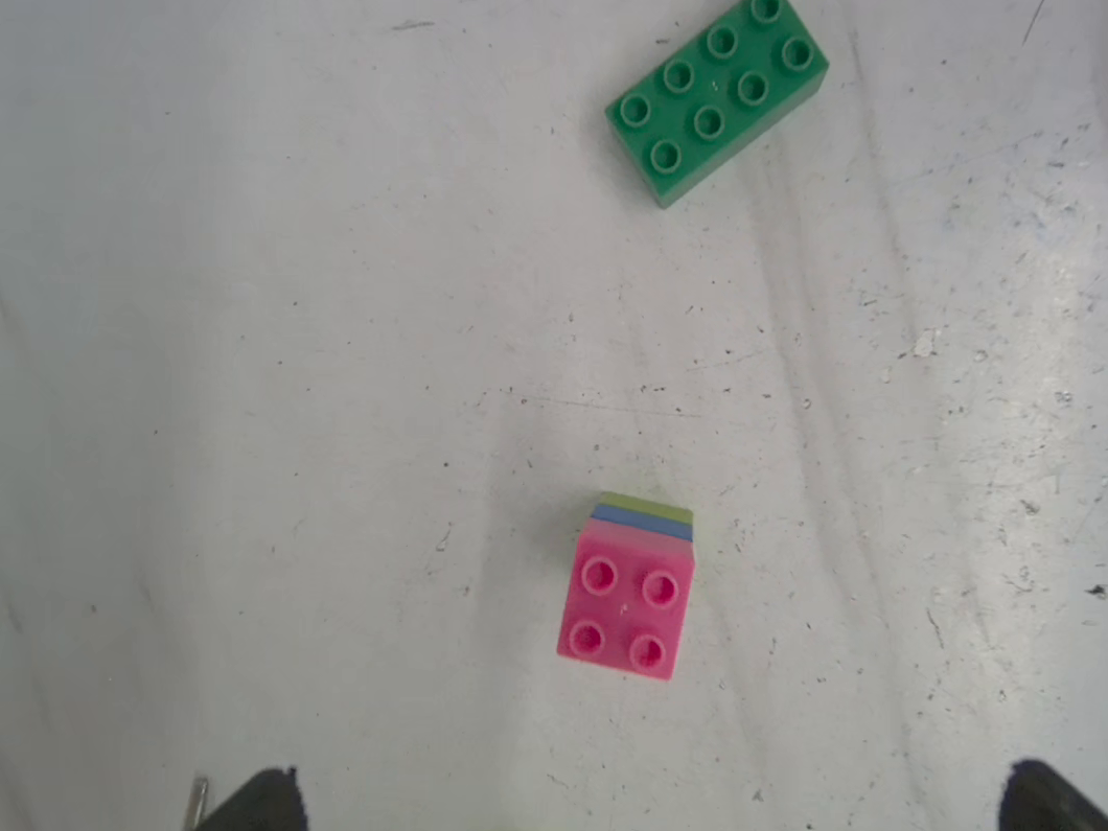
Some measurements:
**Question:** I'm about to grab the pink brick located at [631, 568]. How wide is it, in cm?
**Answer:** 3.0cm

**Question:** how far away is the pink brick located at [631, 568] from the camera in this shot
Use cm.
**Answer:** 17.8cm

